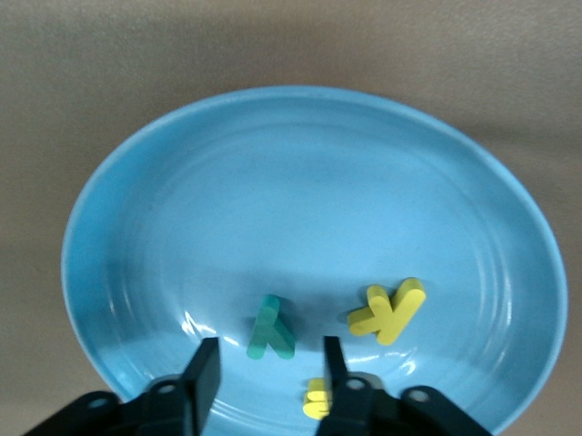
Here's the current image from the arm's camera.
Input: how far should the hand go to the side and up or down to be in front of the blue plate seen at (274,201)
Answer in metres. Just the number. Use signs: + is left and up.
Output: (-0.003, 0.072)
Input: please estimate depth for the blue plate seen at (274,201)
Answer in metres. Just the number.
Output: 0.139
